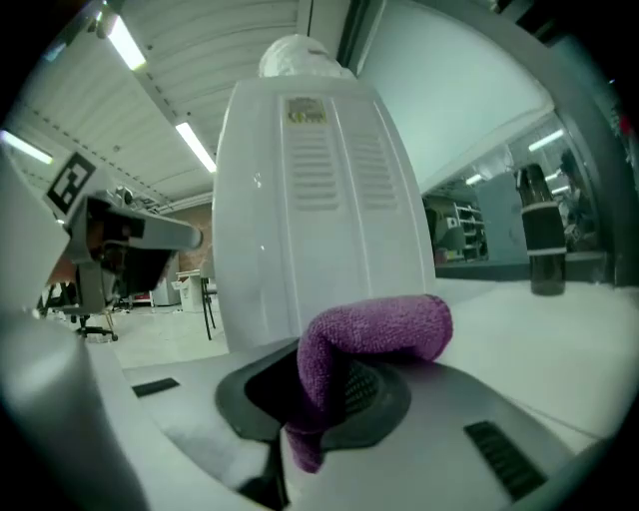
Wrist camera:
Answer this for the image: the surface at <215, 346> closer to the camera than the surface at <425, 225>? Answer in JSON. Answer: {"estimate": false}
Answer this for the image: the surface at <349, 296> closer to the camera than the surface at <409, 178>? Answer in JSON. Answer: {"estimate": true}
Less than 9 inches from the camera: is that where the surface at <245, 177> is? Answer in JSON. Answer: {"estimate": true}
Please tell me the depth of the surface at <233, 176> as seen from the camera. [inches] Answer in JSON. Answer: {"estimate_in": 5.7}
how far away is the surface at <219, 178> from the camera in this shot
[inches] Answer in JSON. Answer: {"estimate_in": 5.6}
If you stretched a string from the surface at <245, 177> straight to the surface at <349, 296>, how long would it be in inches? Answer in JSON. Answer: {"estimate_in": 7.0}
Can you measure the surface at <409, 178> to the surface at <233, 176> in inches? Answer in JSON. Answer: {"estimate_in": 9.1}
